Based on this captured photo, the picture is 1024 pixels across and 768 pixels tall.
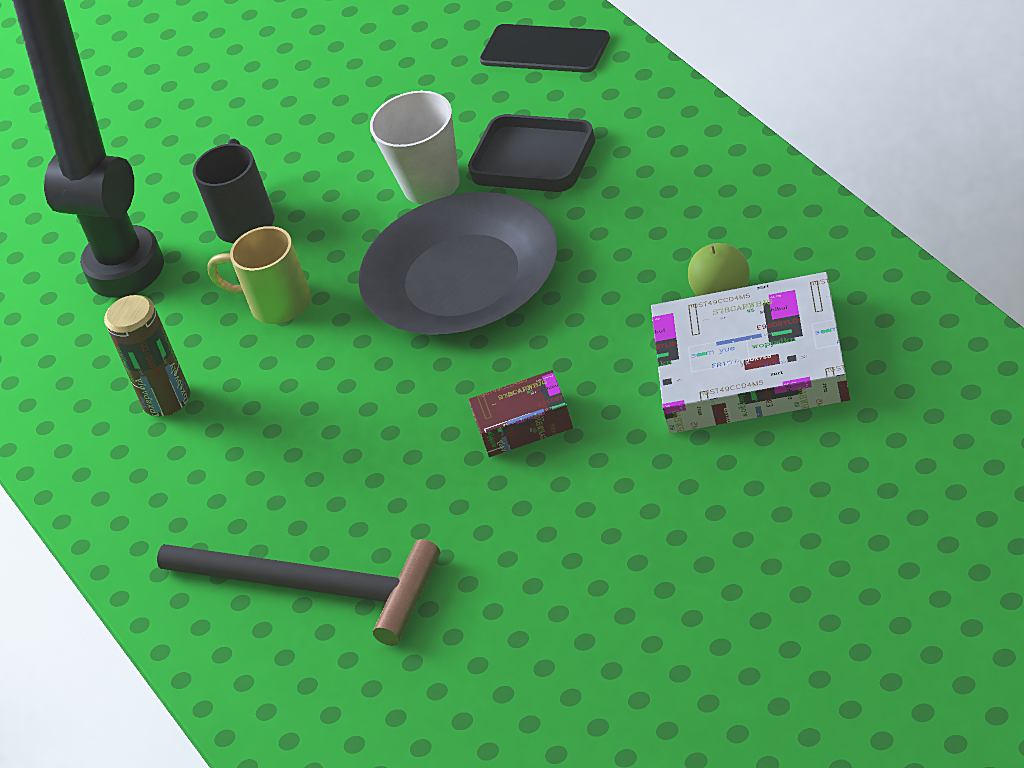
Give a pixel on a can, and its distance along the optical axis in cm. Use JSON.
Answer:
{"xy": [147, 355], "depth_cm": 291.5}

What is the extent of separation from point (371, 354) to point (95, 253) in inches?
13.88

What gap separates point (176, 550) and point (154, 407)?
0.710 feet

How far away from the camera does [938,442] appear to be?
2.724 m

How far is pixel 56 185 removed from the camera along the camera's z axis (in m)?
3.045

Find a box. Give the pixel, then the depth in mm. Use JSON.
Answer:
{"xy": [748, 353], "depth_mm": 2808}

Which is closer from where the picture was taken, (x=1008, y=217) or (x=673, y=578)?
(x=673, y=578)

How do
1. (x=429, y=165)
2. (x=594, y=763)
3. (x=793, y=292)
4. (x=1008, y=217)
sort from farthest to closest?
(x=1008, y=217) → (x=429, y=165) → (x=793, y=292) → (x=594, y=763)

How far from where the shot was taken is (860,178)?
423.8 centimetres

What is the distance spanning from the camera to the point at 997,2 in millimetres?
4451

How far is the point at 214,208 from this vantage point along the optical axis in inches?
122.83

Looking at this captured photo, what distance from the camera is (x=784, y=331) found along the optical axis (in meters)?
2.819

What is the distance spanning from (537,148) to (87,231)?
0.499 m

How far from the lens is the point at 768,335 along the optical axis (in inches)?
111.00

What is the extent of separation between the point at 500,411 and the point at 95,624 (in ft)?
4.216

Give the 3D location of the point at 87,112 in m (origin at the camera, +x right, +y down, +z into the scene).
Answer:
(-0.445, -0.285, 3.000)

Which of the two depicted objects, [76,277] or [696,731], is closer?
[696,731]

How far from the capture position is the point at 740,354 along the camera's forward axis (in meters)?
2.810

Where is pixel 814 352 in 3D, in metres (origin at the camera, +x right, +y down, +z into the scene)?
(0.295, -0.031, 2.790)
